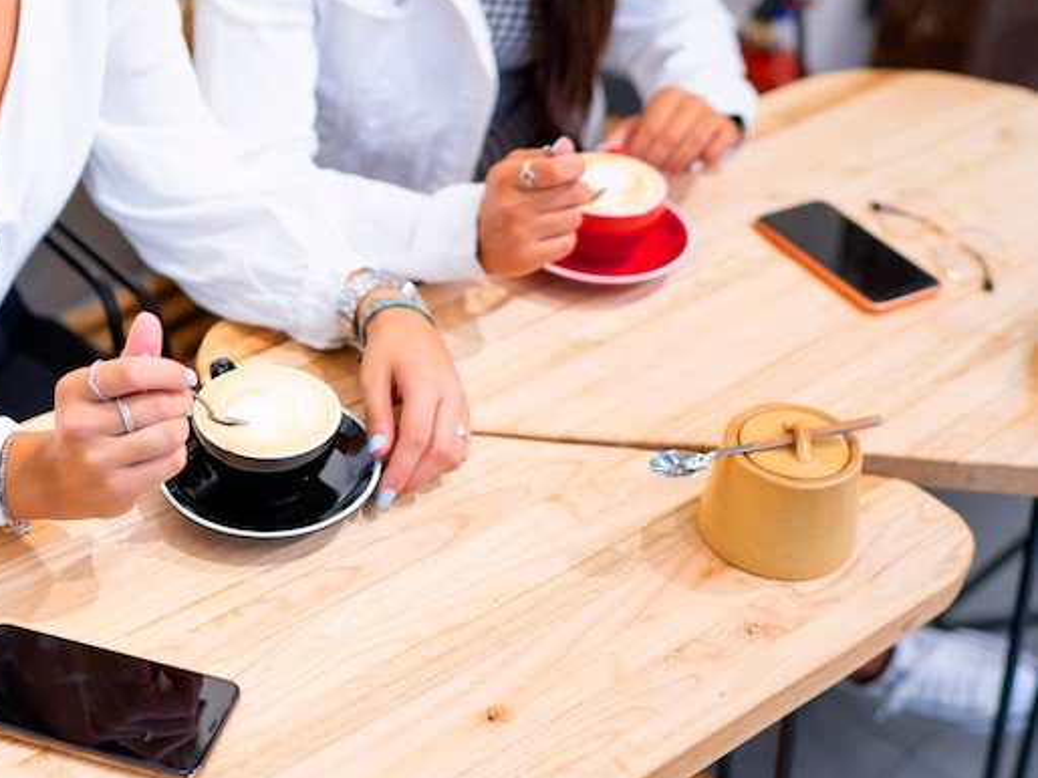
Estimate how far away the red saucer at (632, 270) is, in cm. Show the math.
Edge pixels: (556, 276), (682, 212)
Actual span across the view ≈ 16.7 cm
Apparent span = √((682 - 556)² + (276 - 212)²) = 141 px
Focal length ≈ 1280 px
Depth = focal length · actual span / apparent span = 1280 · 16.7 / 141 = 151.6 cm
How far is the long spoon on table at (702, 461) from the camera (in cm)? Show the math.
Edge pixels: (648, 464), (880, 425)
Actual span across the view ≈ 22.0 cm
Apparent span = √((880 - 648)² + (464 - 425)²) = 235 px
Depth = focal length · actual span / apparent span = 1280 · 22.0 / 235 = 119.8 cm
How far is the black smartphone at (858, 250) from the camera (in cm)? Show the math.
Edge pixels: (755, 222), (939, 286)
Actual span across the view ≈ 23.2 cm
Apparent span = √((939 - 755)² + (286 - 222)²) = 195 px
Depth = focal length · actual span / apparent span = 1280 · 23.2 / 195 = 152.3 cm
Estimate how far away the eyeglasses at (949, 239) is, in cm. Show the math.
Edge pixels: (873, 199), (996, 286)
Actual span across the view ≈ 18.6 cm
Apparent span = √((996 - 873)² + (286 - 199)²) = 151 px
Depth = focal length · actual span / apparent span = 1280 · 18.6 / 151 = 157.7 cm
